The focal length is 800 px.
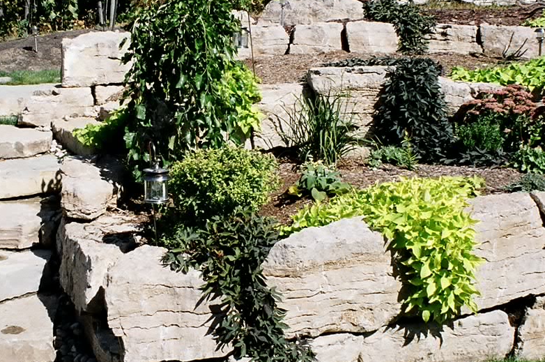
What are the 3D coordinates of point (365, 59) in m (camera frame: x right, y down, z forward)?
(0.95, -1.26, 8.38)

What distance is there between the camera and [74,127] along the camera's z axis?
22.3 ft

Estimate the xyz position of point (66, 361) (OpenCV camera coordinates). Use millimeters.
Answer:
(-1276, 1121, 4846)

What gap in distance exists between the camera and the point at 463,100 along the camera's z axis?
23.0 ft

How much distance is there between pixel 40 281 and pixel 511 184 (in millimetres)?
3372

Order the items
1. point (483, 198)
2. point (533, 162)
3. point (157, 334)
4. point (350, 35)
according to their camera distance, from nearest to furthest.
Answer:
point (157, 334) → point (483, 198) → point (533, 162) → point (350, 35)

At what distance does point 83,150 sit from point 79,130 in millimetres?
199

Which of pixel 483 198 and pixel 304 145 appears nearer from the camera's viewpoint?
pixel 483 198

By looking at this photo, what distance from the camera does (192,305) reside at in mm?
4266

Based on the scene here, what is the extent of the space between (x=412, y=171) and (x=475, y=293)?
5.37 ft

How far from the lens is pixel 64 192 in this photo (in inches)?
211

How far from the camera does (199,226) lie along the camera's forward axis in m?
4.68

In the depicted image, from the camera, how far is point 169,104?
216 inches

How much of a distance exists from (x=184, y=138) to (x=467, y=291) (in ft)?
6.84

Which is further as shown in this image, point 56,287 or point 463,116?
point 463,116

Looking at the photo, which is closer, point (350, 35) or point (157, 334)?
point (157, 334)

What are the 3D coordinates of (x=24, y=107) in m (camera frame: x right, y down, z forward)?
(-2.44, -0.72, 7.65)

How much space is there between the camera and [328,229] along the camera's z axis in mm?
4576

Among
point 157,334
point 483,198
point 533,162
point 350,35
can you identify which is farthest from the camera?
point 350,35

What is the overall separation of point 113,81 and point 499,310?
4.50 metres

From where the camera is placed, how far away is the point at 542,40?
32.6 ft

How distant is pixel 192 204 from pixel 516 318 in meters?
2.14

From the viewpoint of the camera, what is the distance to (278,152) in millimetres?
6607
